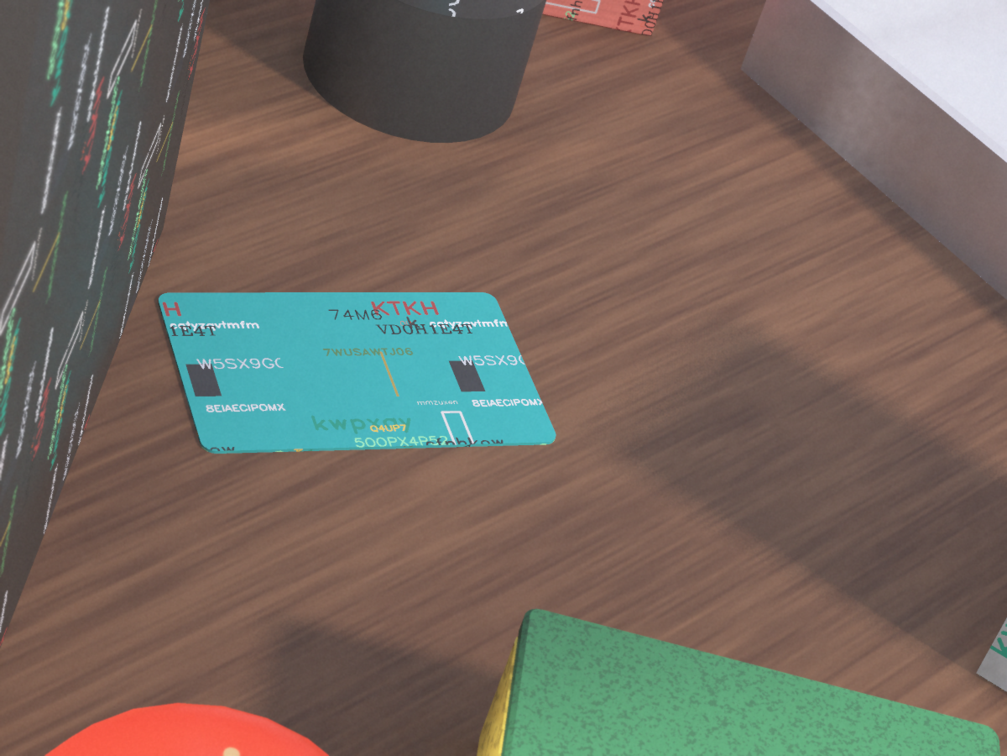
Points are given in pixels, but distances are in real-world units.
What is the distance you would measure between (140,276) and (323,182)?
0.075 metres

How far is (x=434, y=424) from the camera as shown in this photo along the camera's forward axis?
56.3 centimetres

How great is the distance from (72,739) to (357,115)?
0.282 m

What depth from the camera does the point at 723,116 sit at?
69.7 centimetres

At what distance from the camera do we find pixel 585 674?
0.462m

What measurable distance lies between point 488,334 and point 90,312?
14.0cm

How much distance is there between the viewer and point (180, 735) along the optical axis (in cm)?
39.1

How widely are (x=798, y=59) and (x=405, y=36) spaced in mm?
131

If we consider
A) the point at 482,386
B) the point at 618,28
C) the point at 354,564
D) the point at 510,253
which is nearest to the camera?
the point at 354,564

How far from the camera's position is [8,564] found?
454 mm

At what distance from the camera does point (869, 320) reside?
2.097ft

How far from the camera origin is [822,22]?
2.260 feet

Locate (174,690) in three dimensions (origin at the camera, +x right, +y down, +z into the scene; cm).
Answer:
(-6.6, 6.2, 48.4)

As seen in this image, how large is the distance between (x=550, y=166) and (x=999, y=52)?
18.2cm

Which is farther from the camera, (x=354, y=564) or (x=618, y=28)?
(x=618, y=28)

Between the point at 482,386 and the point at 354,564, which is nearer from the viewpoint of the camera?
the point at 354,564

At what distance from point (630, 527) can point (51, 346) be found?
0.171 m

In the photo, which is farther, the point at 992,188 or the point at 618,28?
the point at 618,28

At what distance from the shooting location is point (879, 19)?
2.433 feet

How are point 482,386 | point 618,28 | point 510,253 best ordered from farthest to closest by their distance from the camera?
1. point 618,28
2. point 510,253
3. point 482,386

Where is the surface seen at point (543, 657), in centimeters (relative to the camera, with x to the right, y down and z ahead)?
(0.8, 5.3, 46.2)

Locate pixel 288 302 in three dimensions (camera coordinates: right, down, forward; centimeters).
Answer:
(-5.2, -1.8, 58.3)

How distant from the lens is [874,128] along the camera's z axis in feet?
2.243
